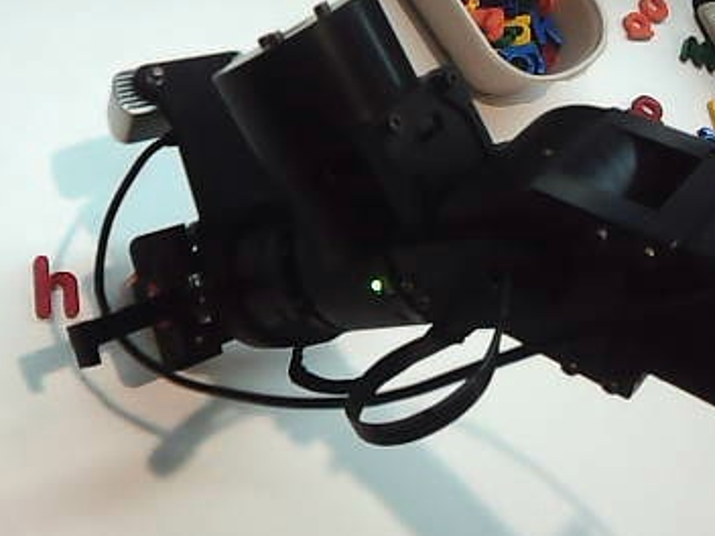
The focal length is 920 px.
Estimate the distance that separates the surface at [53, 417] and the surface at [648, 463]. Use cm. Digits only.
35.0

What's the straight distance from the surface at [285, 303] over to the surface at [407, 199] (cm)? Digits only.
8.3

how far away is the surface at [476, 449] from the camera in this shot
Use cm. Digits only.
52.2

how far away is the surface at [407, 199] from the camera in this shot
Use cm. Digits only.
28.3

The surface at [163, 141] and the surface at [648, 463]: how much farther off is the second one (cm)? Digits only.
16.5

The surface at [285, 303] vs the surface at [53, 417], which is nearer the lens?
surface at [285, 303]

